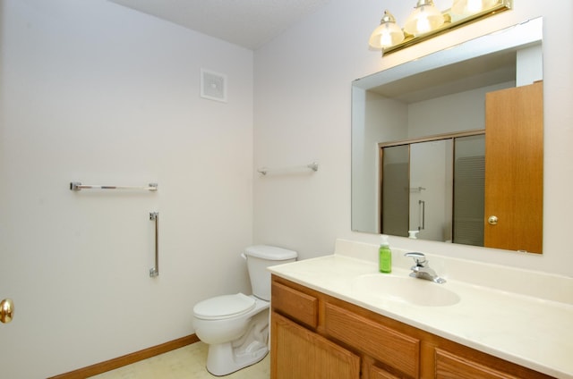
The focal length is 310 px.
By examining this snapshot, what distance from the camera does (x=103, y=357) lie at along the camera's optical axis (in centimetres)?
204

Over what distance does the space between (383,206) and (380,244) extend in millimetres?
218

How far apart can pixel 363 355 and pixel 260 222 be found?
160cm

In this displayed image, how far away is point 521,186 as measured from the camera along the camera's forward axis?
124 cm

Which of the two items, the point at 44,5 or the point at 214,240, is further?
the point at 214,240

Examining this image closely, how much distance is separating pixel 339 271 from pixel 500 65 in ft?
3.87

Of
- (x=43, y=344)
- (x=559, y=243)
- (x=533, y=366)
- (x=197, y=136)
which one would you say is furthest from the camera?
(x=197, y=136)

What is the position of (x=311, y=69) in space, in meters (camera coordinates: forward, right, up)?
(2.16, 0.17, 0.85)

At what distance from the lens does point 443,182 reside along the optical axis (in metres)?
1.49

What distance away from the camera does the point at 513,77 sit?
1.27m

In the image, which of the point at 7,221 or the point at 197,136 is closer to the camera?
the point at 7,221

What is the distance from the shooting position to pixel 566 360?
755mm

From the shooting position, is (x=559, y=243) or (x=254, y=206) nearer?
(x=559, y=243)

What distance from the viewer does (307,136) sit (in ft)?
7.16

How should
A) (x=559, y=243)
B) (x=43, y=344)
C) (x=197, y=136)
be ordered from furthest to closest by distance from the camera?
(x=197, y=136) → (x=43, y=344) → (x=559, y=243)

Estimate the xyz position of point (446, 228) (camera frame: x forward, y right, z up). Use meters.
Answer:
(1.47, 0.76, -0.19)

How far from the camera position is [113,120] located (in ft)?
6.82

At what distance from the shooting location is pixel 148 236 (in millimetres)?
2211

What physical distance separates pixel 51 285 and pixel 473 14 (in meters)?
2.69

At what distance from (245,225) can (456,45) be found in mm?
1985

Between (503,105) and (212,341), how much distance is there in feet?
6.63

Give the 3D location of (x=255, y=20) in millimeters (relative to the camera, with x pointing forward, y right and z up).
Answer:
(2238, -225, 1236)

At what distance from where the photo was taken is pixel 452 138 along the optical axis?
1459 millimetres
